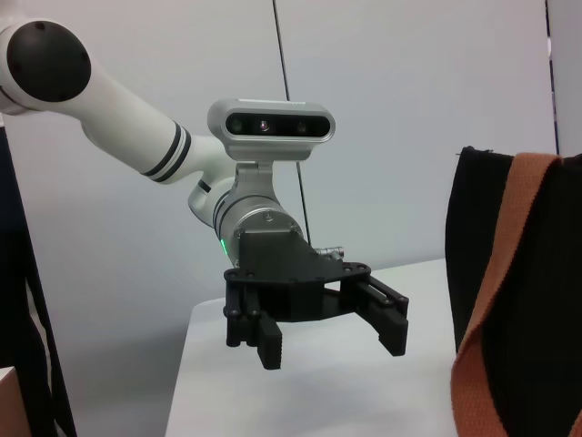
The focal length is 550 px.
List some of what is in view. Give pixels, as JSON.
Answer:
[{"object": "bag", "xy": [500, 264]}]

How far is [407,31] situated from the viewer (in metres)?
0.812

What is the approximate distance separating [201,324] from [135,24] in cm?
42.6

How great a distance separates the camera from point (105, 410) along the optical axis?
2.829ft

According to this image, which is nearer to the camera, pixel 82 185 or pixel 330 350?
pixel 330 350

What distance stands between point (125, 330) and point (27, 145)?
30.6 cm

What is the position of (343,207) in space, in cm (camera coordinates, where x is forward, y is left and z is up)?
(84.5, -7.1, 2.0)

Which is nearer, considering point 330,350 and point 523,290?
point 523,290

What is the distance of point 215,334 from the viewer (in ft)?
2.366

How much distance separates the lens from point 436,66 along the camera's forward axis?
2.711 feet

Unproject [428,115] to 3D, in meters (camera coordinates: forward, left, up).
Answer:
(0.838, -0.199, 0.159)

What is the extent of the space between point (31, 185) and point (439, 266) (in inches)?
24.27

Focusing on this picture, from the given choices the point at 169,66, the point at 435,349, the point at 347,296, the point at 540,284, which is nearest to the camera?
the point at 540,284

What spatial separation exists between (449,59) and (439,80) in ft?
0.109

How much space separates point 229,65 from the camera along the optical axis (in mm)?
790

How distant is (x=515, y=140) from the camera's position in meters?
0.863

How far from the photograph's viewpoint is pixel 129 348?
0.853 metres

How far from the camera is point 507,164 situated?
30.8 centimetres
